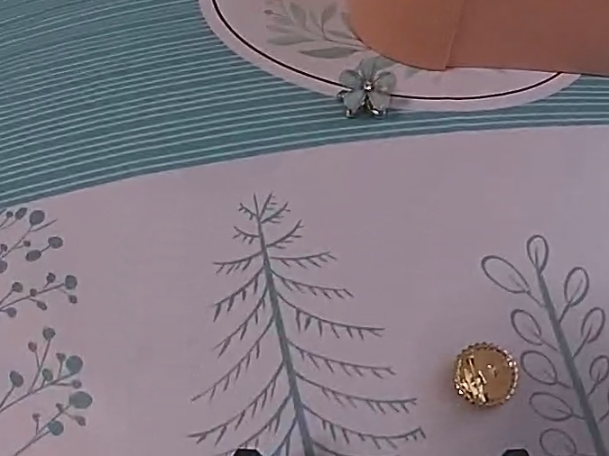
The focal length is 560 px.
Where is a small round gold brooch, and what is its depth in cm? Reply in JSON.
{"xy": [486, 376], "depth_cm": 16.0}
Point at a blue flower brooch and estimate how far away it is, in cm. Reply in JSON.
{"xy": [367, 89], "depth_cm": 19.5}
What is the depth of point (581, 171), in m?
0.20
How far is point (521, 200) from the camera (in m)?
0.19
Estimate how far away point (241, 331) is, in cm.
16.2
